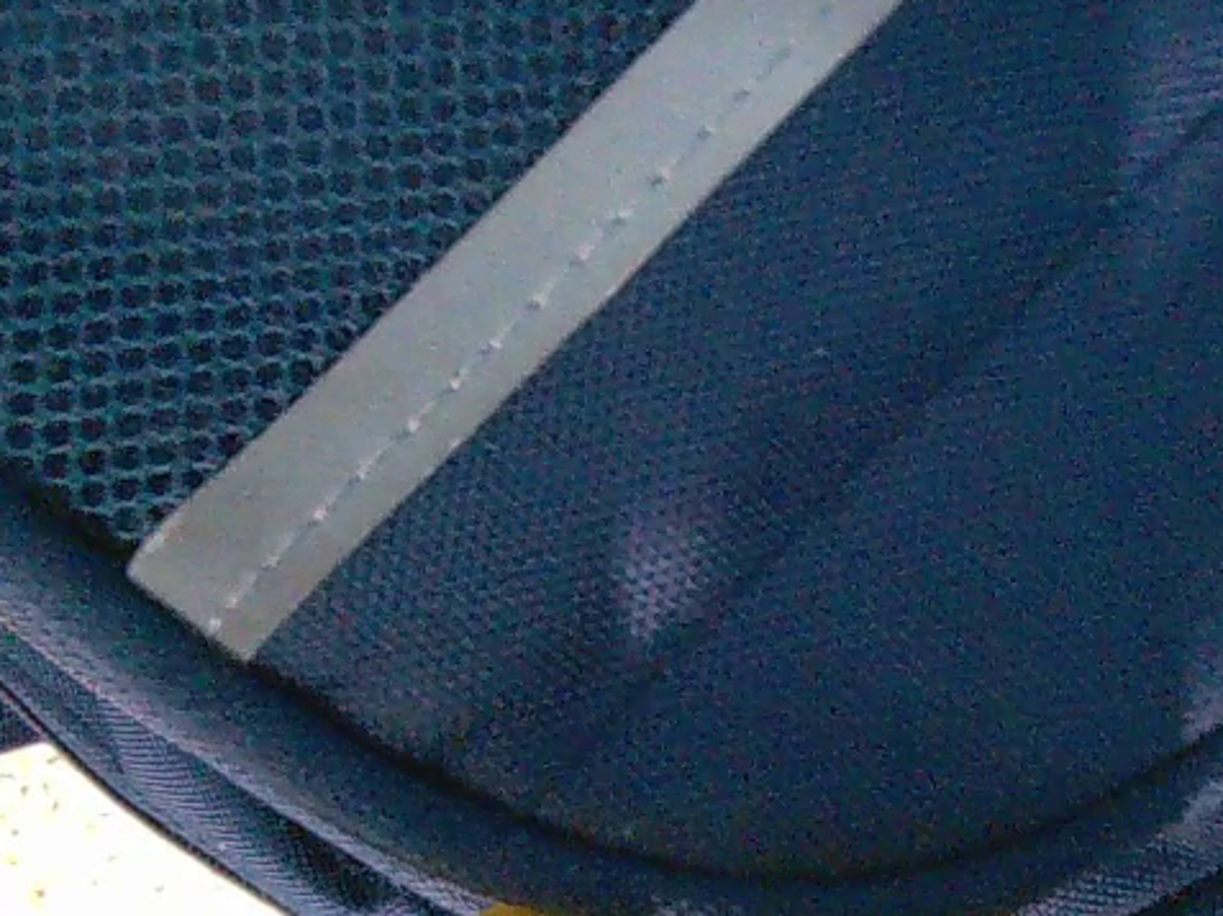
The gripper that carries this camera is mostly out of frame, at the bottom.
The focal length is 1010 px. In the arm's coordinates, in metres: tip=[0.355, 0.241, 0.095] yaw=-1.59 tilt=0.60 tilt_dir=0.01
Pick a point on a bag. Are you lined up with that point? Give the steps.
Bag: at (926, 473)
Going straight down, the gripper lands at: (736, 909)
Offset right in the image ≈ 0.016 m
Offset up in the image ≈ 0.038 m
Image right, in the arm's axes = (cos(yaw), sin(yaw)) = (cos(-1.59), sin(-1.59)) = (-0.019, -1.000)
Image up, in the arm's axes = (-sin(yaw), cos(yaw)) = (1.000, -0.019)
Move = offset right × image right + offset up × image up = 0.016 × (-0.019, -1.000) + 0.038 × (1.000, -0.019) = (0.038, -0.017) m
New position = tip + move = (0.355, 0.241) + (0.038, -0.017) = (0.393, 0.224) m
Distance to move = √(0.038² + (-0.017)²) = 0.042 m
Lined up (within 0.02 m)? 0.042 ≥ 0.02, so no
